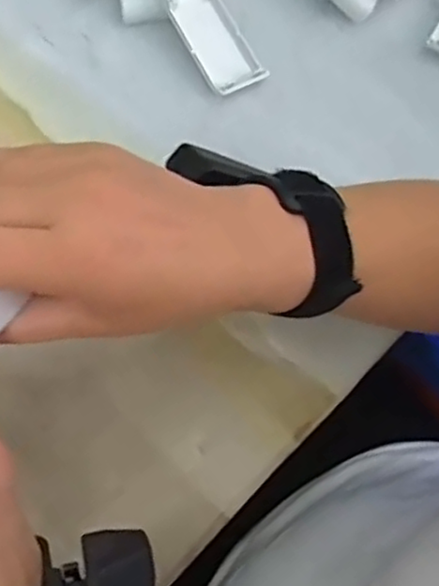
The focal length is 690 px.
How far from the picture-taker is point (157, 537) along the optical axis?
373 millimetres

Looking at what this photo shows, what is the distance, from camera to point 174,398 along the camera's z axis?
393 mm

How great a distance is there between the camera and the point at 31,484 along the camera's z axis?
1.233 feet

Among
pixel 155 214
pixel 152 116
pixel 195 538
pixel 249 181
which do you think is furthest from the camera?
pixel 152 116

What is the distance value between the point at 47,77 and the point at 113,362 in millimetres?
201

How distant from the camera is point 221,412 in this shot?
0.396 m

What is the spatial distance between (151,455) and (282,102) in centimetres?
24.5

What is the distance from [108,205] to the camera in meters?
0.245

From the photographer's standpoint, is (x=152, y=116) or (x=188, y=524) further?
(x=152, y=116)

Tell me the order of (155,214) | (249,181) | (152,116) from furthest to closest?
(152,116) → (249,181) → (155,214)

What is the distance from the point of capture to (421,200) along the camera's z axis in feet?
1.131

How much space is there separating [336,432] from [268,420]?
17.4 cm

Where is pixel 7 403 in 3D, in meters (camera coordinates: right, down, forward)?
(-0.117, 0.060, 0.379)

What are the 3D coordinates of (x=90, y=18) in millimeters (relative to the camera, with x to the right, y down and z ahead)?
(-90, -191, 460)

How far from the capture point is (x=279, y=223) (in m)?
0.289

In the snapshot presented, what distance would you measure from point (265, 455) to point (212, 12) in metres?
0.289

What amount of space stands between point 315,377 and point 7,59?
11.32 inches

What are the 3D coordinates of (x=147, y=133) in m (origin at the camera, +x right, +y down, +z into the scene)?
(-0.048, -0.105, 0.446)

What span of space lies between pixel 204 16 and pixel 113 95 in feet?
0.271

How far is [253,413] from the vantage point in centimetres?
39.8

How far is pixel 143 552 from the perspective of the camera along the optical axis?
0.299 metres

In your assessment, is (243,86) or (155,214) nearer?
(155,214)

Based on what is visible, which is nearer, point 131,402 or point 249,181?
point 249,181
